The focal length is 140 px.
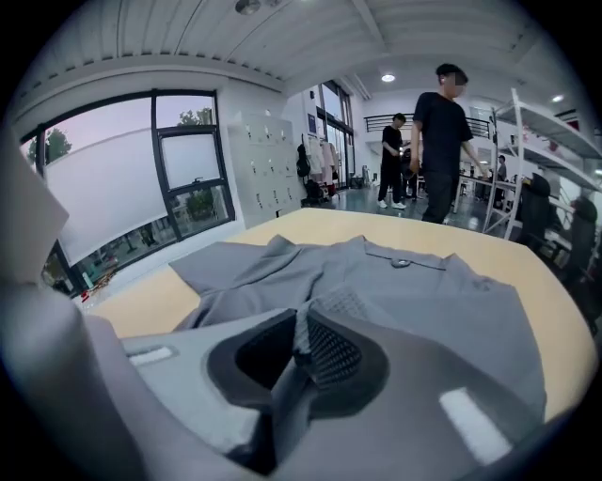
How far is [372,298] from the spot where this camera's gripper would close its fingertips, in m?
0.117

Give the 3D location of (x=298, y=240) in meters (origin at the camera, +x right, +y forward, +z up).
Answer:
(-0.010, 0.374, 0.005)

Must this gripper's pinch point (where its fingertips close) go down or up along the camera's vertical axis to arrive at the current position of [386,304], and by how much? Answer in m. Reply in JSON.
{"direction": "down", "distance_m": 0.025}

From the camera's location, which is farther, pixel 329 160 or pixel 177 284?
pixel 329 160

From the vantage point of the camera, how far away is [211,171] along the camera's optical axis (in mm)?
1805

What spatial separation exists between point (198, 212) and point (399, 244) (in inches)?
94.56

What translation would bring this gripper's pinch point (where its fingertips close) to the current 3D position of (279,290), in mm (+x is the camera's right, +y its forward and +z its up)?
(-26, 90, -17)

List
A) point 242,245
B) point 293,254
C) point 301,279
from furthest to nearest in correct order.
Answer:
point 242,245, point 293,254, point 301,279

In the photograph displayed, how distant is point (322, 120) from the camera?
3552 millimetres

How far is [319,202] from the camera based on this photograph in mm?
3060

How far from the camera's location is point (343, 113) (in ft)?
14.367

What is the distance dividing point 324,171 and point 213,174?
2.246 meters

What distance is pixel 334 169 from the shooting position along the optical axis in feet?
10.191

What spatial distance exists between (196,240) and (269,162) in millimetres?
1490

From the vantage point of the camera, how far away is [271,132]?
64.85 inches

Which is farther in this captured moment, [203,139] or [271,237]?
[203,139]

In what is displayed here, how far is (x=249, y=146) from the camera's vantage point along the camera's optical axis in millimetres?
1477

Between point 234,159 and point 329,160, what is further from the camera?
point 329,160

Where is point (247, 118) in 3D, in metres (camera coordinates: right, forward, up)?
(-0.669, 1.347, 1.507)

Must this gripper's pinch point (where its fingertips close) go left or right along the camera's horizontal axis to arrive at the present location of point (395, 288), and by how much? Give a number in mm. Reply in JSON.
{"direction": "right", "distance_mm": 139}

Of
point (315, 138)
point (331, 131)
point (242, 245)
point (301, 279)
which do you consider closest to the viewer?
point (301, 279)

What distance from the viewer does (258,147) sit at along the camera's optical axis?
1.566 m

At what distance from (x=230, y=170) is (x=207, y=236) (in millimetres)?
1039

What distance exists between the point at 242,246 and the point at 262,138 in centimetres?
186.7

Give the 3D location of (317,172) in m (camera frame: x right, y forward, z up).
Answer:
(0.305, 2.729, 1.428)

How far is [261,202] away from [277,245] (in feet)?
5.502

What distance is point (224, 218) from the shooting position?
219.8cm
